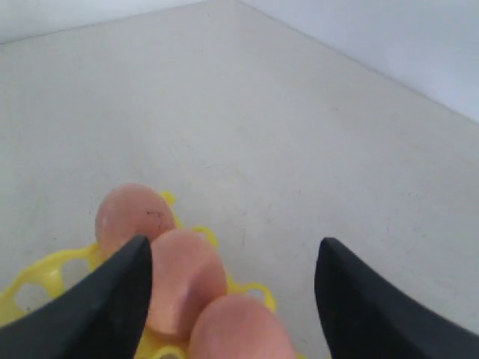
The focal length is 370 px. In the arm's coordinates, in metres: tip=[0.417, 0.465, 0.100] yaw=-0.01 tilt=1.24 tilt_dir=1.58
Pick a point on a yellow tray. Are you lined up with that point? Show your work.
Yellow tray: pixel (46, 273)
Spot straight below the gripper: (240, 321)
Error right in the image ≈ -0.111 m
Error up in the image ≈ 0.051 m
Image right, in the arm's axes = (cos(yaw), sin(yaw)) = (cos(-0.01), sin(-0.01)) = (1.000, -0.010)
Image up, in the arm's axes = (-sin(yaw), cos(yaw)) = (0.010, 1.000)
Move = error right × image right + error up × image up = -0.111 × (1.000, -0.010) + 0.051 × (0.010, 1.000) = (-0.110, 0.052) m
Goal = tip + move = (0.417, 0.465) + (-0.110, 0.052) = (0.307, 0.517) m
Length of the move = √((-0.110)² + 0.052²) = 0.122 m
Lined up (within 0.02 m)? 0.122 ≥ 0.02, so no
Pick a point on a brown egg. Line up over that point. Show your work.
Brown egg: pixel (132, 211)
Spot straight below the gripper: (240, 321)
Error right in the image ≈ -0.056 m
Error up in the image ≈ 0.060 m
Image right, in the arm's axes = (cos(yaw), sin(yaw)) = (cos(-0.01), sin(-0.01)) = (1.000, -0.010)
Image up, in the arm's axes = (-sin(yaw), cos(yaw)) = (0.010, 1.000)
Move = error right × image right + error up × image up = -0.056 × (1.000, -0.010) + 0.060 × (0.010, 1.000) = (-0.055, 0.061) m
Goal = tip + move = (0.417, 0.465) + (-0.055, 0.061) = (0.362, 0.526) m
Length of the move = √((-0.055)² + 0.061²) = 0.082 m
Lined up before the move (within 0.02 m)? 0.082 ≥ 0.02, so no
